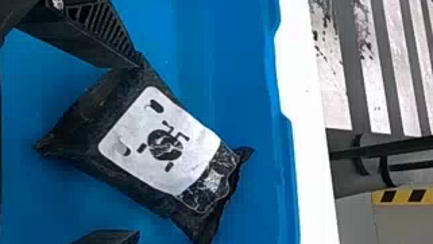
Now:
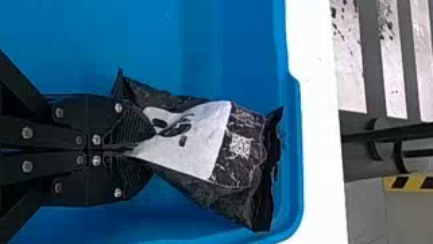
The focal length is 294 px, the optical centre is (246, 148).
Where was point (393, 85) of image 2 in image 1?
[375, 102]
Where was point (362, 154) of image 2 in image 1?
[349, 170]
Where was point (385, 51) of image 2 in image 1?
[366, 70]
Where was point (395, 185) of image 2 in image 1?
[384, 199]
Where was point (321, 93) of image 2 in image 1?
[310, 122]
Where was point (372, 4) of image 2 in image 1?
[352, 27]
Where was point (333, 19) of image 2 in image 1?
[316, 42]
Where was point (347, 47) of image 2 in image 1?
[330, 68]
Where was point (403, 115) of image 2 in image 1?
[387, 130]
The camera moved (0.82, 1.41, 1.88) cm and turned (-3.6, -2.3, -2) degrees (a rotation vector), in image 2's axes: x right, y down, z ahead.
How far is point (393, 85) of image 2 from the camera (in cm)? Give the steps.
In image 1: (375, 102)
Lens distortion: small
Without the rotation = (375, 102) rotated by (3.6, 2.3, 2) degrees = (393, 87)
Disparity in y = 87 - 85 = 2 px, too small to triangulate
Depth by eye ≈ 239.9 cm
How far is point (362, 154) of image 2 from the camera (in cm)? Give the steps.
In image 1: (349, 170)
Lens distortion: small
Without the rotation = (349, 170) rotated by (3.6, 2.3, 2) degrees = (362, 156)
Disparity in y = 156 - 154 = 2 px, too small to triangulate
Depth by eye ≈ 199.6 cm
